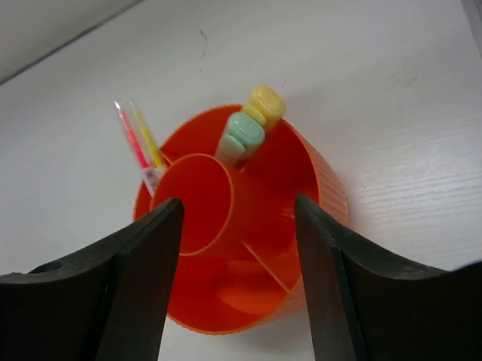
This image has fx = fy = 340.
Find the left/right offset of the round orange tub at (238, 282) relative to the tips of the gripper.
Left: 0.5 cm
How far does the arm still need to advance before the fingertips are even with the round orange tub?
1.8 cm
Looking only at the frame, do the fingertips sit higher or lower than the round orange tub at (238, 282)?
Higher
